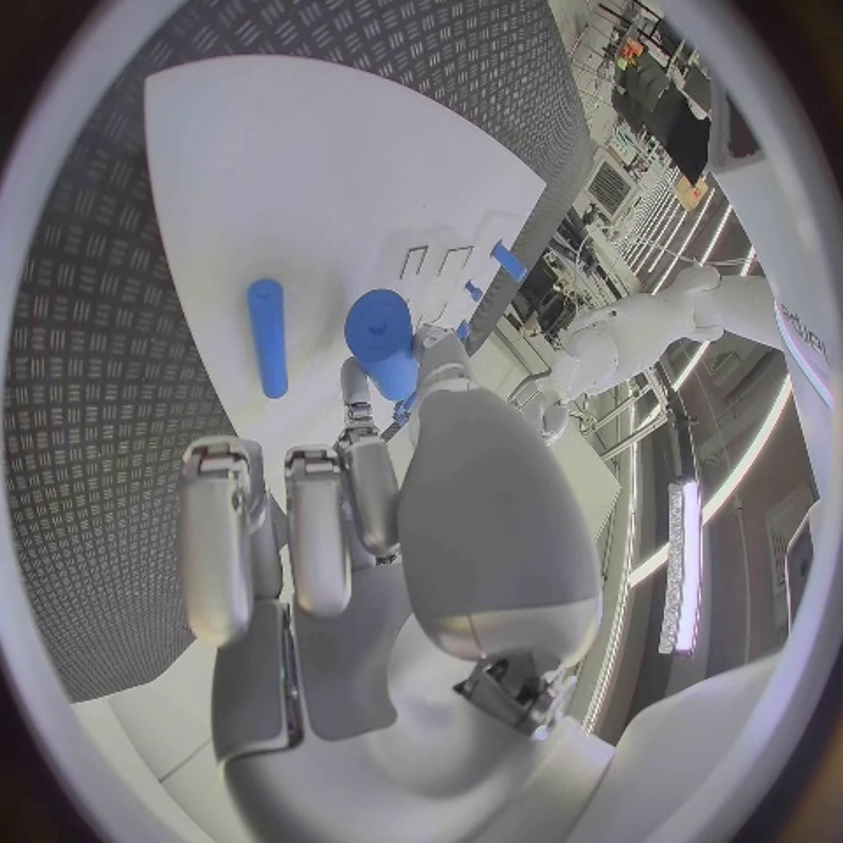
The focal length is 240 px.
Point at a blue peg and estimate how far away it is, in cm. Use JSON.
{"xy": [266, 332], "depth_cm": 8.2}
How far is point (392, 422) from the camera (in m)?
0.456
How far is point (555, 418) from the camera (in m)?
0.362
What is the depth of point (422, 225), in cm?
13.4
